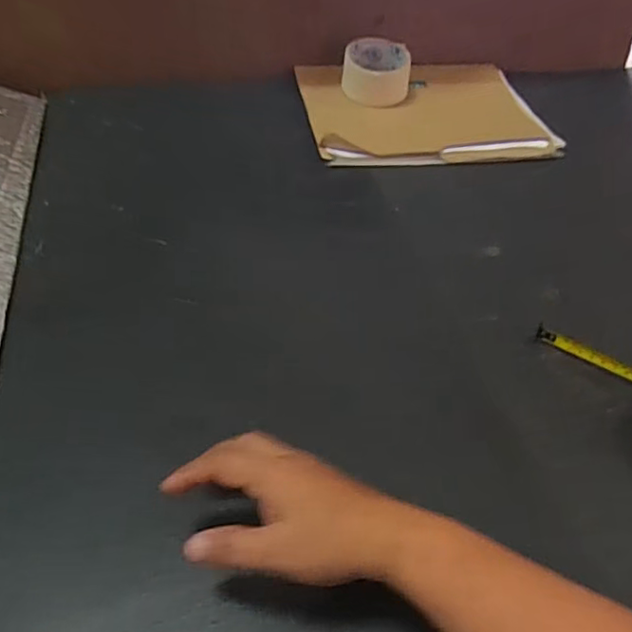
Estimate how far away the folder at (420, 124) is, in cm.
77.5
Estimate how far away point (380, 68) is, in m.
0.757
